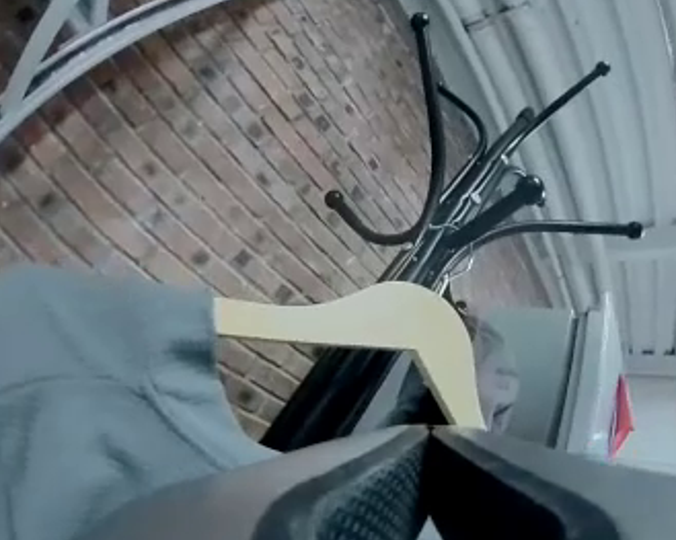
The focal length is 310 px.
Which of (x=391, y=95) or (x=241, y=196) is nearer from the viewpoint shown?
(x=241, y=196)

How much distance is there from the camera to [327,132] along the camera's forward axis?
0.839 metres

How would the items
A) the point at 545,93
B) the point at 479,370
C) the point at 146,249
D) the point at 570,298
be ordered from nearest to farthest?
the point at 479,370 → the point at 146,249 → the point at 545,93 → the point at 570,298

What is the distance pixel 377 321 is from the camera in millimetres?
190

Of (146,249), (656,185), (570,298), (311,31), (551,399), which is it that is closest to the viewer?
(551,399)

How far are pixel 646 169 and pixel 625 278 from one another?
0.986 m

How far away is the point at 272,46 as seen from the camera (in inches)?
29.08

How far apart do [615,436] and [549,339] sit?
26.5 cm

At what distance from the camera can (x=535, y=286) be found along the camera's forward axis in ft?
5.610

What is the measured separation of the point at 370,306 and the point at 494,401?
0.178 metres

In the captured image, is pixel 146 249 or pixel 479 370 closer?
pixel 479 370

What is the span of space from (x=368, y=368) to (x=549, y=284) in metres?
2.061

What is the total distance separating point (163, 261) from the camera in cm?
60.6

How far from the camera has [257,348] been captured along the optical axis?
70.4 cm

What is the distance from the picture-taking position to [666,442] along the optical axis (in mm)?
1553

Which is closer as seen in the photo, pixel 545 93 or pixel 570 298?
pixel 545 93

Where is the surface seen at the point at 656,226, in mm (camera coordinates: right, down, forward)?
(1933, -288, 1268)

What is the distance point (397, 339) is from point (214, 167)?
62.6cm

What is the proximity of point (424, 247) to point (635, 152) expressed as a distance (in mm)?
1798

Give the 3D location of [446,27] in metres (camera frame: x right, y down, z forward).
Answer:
(0.405, -1.054, 1.078)

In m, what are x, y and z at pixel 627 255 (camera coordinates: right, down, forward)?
(1.767, -0.098, 1.384)

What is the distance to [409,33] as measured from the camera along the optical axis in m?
1.072

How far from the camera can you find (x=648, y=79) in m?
0.837
